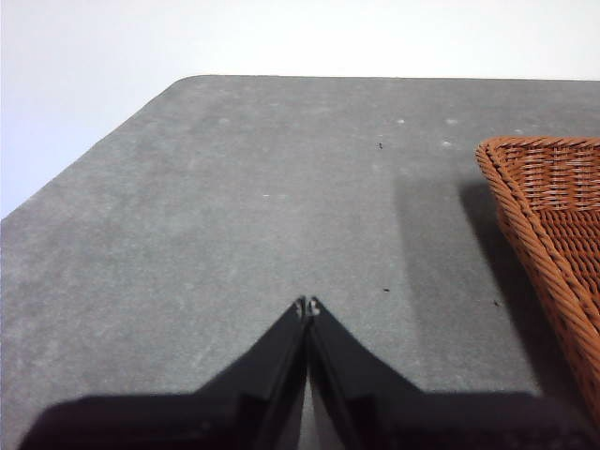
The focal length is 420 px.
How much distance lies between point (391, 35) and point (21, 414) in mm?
679

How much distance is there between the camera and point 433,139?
51.0cm

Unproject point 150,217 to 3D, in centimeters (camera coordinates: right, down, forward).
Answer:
(-13.9, -0.8, 37.9)

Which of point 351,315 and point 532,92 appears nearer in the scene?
point 351,315

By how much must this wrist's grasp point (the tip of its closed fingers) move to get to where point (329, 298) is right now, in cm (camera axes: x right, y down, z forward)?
(1.6, 2.4, 16.3)

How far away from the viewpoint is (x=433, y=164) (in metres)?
0.46

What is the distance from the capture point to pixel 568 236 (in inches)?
12.97

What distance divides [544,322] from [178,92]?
616 millimetres

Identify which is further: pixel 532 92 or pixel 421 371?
pixel 532 92

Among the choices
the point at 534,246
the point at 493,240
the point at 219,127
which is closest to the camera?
the point at 534,246

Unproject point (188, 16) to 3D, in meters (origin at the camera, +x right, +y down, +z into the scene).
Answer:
(-0.191, -0.340, 0.694)

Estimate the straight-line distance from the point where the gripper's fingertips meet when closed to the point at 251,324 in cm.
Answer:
15.3

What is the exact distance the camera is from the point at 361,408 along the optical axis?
0.06m

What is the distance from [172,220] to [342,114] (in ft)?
1.00

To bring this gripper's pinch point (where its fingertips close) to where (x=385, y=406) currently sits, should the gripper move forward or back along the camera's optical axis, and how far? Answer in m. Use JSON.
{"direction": "back", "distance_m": 0.078}

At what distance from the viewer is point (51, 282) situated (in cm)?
31.1

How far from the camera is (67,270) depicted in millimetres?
322

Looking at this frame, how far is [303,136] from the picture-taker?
0.52 m

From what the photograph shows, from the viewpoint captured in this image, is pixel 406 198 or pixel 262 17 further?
pixel 262 17

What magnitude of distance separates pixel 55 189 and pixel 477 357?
40.3 cm

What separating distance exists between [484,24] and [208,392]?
74.3 cm

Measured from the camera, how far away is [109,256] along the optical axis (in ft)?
1.10

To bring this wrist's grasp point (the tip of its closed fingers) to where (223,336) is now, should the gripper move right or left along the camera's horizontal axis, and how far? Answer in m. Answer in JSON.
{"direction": "left", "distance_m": 0.053}

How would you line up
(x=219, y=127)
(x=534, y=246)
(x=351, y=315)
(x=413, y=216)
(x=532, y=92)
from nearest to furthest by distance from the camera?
(x=534, y=246) < (x=351, y=315) < (x=413, y=216) < (x=219, y=127) < (x=532, y=92)

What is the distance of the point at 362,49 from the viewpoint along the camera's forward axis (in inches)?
27.60

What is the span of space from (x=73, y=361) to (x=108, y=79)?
24.54 inches

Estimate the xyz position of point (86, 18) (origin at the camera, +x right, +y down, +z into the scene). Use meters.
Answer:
(-0.360, -0.340, 0.699)
